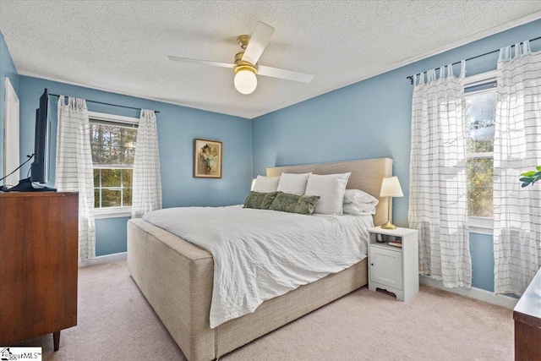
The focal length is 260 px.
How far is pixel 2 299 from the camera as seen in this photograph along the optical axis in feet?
4.94

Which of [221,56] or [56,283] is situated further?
[221,56]

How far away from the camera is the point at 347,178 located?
10.6 feet

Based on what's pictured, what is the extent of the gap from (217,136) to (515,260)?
14.7 feet

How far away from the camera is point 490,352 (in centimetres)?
170

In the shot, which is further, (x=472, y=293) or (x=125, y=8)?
(x=472, y=293)

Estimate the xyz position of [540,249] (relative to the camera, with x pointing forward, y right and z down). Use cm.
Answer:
(206, 216, 55)

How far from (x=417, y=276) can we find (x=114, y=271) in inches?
141

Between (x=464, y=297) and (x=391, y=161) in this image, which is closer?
(x=464, y=297)

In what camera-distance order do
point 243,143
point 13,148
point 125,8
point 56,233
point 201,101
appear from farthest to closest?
point 243,143 > point 201,101 > point 13,148 > point 125,8 > point 56,233

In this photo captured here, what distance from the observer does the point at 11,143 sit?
302cm

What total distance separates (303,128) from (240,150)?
159 centimetres

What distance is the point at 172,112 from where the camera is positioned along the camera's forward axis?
447 centimetres

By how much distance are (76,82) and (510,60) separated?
493 centimetres

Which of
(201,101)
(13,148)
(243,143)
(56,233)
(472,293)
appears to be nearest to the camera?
(56,233)

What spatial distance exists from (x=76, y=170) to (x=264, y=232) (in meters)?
3.04

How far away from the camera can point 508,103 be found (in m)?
2.26

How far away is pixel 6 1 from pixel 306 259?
305 centimetres

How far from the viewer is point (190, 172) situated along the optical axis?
4691mm

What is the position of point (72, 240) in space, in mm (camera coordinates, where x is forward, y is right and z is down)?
(1729, -1331, 403)

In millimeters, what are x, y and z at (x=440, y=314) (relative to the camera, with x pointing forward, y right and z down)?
(2188, 1447, 1142)

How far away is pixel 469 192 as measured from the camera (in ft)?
8.61

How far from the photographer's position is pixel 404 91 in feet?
9.95
